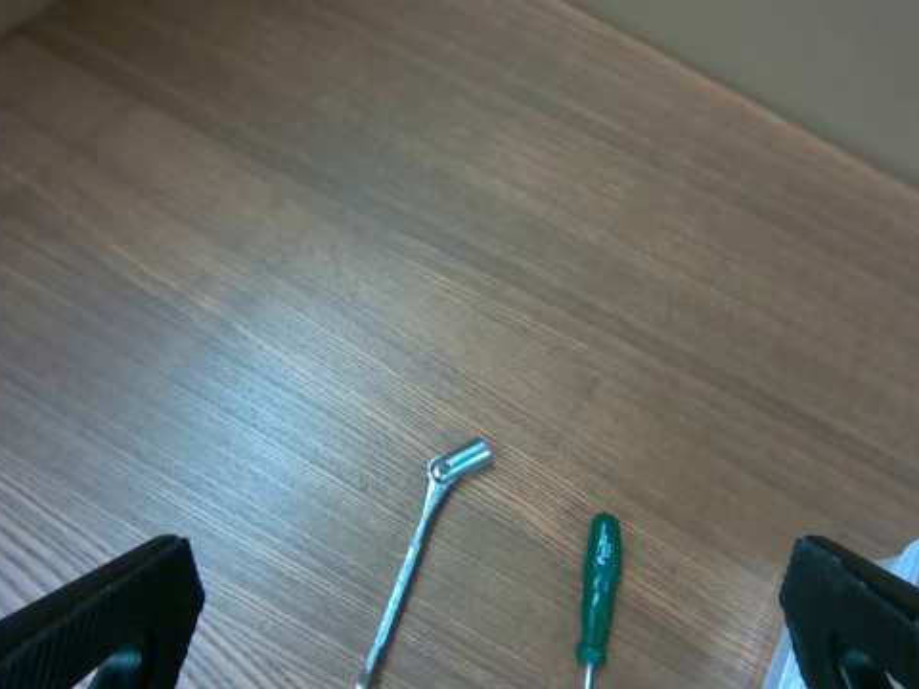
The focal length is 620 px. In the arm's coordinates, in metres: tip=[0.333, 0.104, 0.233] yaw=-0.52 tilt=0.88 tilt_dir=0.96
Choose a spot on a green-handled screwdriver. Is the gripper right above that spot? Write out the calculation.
Green-handled screwdriver: at (604, 555)
Spot straight below the gripper: (438, 603)
Gap right in the picture ≈ 0.086 m
Gap up in the picture ≈ 0.024 m
Picture right, in the arm's axes = (cos(yaw), sin(yaw)) = (cos(-0.52), sin(-0.52)) = (0.868, -0.497)
Picture up, in the arm's axes = (-sin(yaw), cos(yaw)) = (0.497, 0.868)
Move = gap right · picture right + gap up · picture up = 0.086 · (0.868, -0.497) + 0.024 · (0.497, 0.868) = (0.087, -0.022) m
Target = tip + move = (0.333, 0.104) + (0.087, -0.022) = (0.420, 0.082) m
Length of the move = √(0.087² + (-0.022)²) = 0.090 m
Lined up (within 0.02 m)? 0.090 ≥ 0.02, so no
